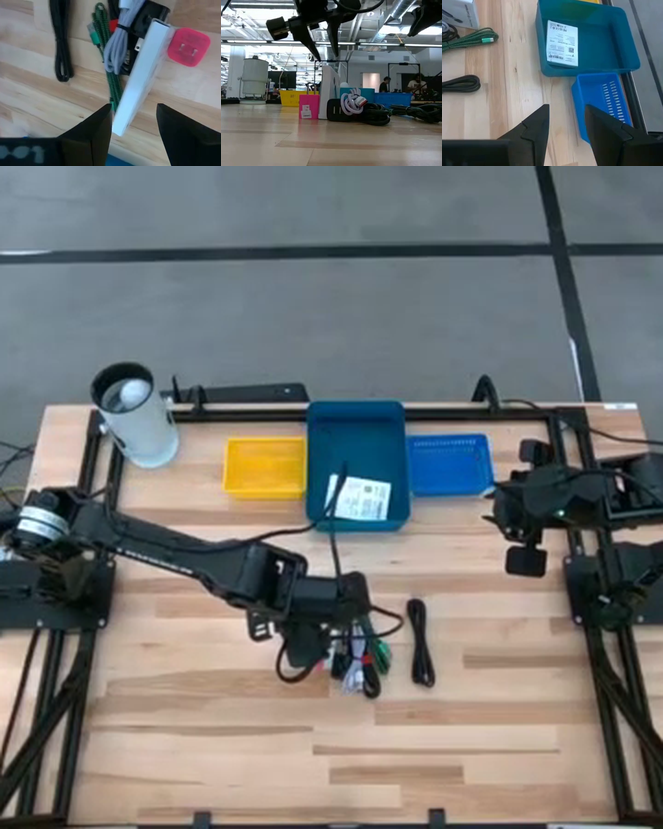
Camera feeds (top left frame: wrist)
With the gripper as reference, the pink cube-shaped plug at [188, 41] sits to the right.
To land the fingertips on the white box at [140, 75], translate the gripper 5 millimetres to the right, 18 millimetres up and 27 millimetres forward.
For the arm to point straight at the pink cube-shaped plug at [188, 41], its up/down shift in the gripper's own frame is 46 millimetres up.
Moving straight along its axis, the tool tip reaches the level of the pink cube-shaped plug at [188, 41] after 54 millimetres.
